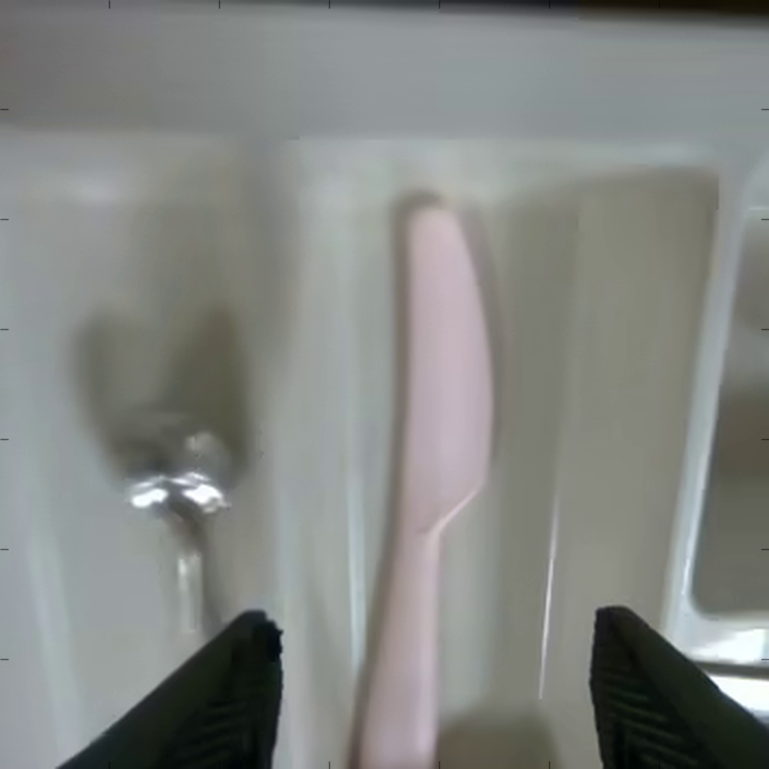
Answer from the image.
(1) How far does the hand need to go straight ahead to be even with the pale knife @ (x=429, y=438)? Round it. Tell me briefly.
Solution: Something like 9 centimetres.
